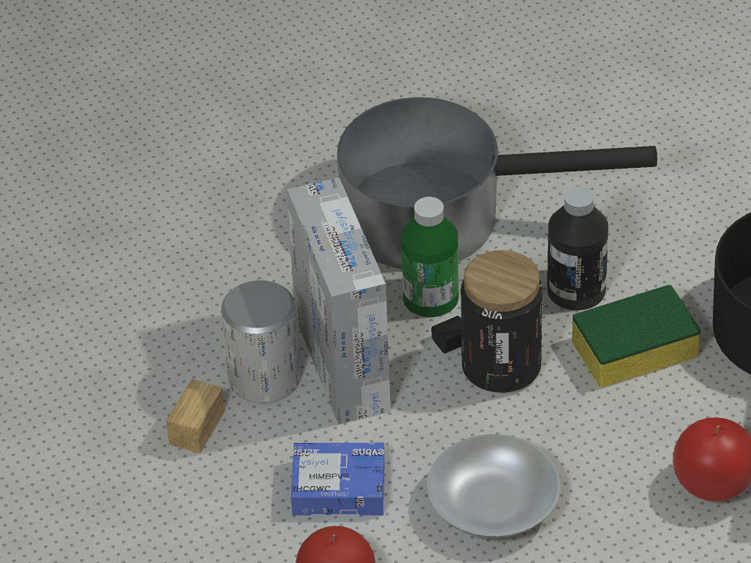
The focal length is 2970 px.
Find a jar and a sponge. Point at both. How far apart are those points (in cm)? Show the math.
Jar: at (501, 321), depth ≈ 292.7 cm
Sponge: at (635, 336), depth ≈ 300.4 cm
Difference in the image plane ≈ 14.0 cm
Depth difference = 300.4 - 292.7 = 7.7 cm
Total distance = √(difference in the image plane² + depth difference²) = √(14.0² + 7.7²) = 16.0 cm
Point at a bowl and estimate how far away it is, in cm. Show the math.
Position in the image: (493, 485)
Edges: (427, 486), (559, 486)
Size in the image = 559 - 427 = 132 px
Actual size ≈ 12.9 cm
Distance = focal length × actual size / size in the image = 2970 × 12.9 / 132 = 290.2 cm
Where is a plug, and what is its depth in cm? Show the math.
Position in the image: (447, 334)
Edges: (443, 321), (455, 348)
Size in the image = √((455 - 443)² + (348 - 321)²) = 30 px
Actual size ≈ 3.1 cm
Distance = focal length × actual size / size in the image = 2970 × 3.1 / 30 = 306.9 cm
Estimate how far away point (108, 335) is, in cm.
308.2
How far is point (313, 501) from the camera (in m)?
2.888
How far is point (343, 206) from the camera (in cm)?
293.9
